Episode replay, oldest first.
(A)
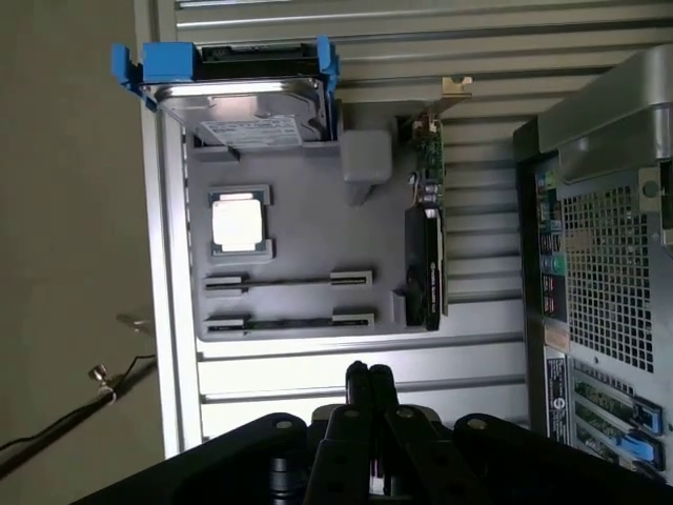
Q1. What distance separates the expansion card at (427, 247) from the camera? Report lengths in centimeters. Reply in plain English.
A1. 29.2 cm.

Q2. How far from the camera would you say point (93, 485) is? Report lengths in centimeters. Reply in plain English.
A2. The depth is 120.2 cm.

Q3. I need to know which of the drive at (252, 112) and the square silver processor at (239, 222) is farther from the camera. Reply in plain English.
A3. That would be the square silver processor.

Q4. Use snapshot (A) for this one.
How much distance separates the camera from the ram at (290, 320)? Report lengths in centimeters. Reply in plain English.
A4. Depth: 36.4 cm.

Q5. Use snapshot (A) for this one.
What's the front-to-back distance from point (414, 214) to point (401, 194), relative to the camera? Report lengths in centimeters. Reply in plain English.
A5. 5.0 cm more distance.

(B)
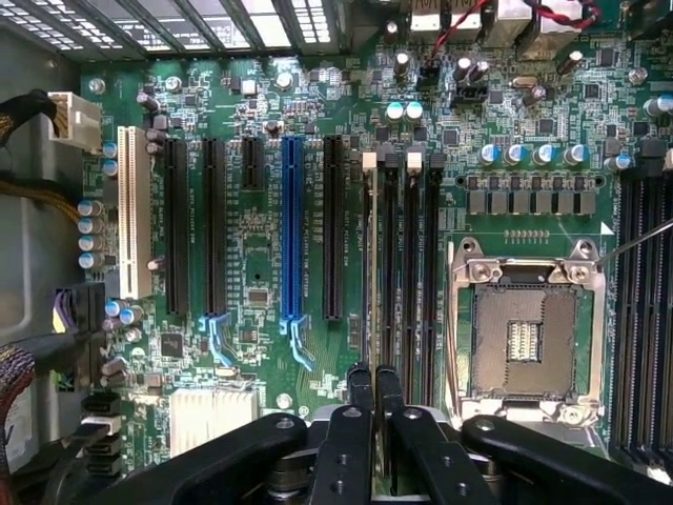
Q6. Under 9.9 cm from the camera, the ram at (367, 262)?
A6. no

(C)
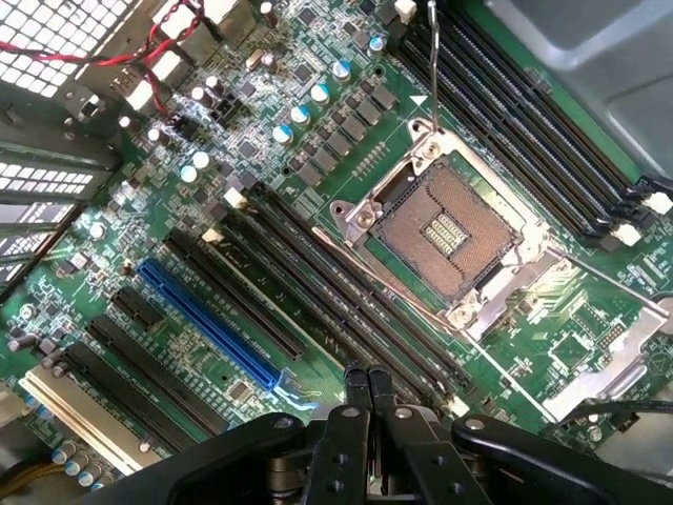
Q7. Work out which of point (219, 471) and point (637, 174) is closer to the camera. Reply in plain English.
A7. That's point (219, 471).

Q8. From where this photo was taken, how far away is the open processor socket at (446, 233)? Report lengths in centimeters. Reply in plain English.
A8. I'd estimate 20.9 cm.

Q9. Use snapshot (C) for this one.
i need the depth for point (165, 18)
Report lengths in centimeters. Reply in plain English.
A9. About 17.4 cm from the camera.

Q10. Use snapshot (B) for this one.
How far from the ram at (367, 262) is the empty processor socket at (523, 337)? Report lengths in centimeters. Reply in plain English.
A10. ~8.6 cm

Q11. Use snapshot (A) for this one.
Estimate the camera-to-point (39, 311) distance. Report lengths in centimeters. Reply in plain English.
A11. Roughly 119.2 cm.

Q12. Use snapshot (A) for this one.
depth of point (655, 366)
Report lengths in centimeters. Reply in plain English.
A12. I'd estimate 23.2 cm.

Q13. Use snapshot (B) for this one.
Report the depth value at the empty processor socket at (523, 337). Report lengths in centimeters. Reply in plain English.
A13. 20.5 cm.

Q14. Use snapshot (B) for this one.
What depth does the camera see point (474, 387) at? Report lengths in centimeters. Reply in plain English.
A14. Approximately 20.8 cm.

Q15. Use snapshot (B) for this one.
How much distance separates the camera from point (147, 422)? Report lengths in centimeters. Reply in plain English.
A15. Roughly 22.5 cm.

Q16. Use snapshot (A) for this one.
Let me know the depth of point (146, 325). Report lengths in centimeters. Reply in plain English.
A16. It's about 117.3 cm away.

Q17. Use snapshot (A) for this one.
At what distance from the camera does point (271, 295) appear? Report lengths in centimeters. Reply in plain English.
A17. It's 36.4 cm away.

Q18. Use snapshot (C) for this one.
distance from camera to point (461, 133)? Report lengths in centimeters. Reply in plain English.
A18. 20.5 cm or so.

